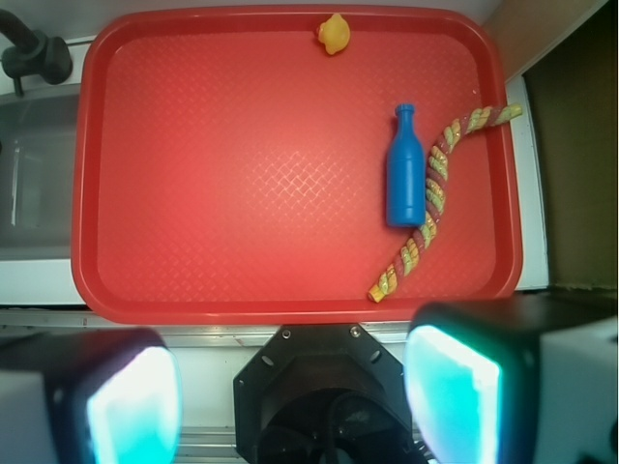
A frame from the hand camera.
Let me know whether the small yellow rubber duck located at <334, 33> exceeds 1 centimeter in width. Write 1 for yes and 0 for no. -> 1
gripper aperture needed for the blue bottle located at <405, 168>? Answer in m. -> About 0.031 meters.
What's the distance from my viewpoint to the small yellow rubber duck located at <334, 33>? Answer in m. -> About 0.290 meters.
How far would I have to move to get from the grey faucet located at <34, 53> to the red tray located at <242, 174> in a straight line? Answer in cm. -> About 22.9 centimeters.
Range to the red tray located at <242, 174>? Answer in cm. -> About 29.2 centimeters.
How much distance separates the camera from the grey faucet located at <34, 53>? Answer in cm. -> About 26.9 centimeters.
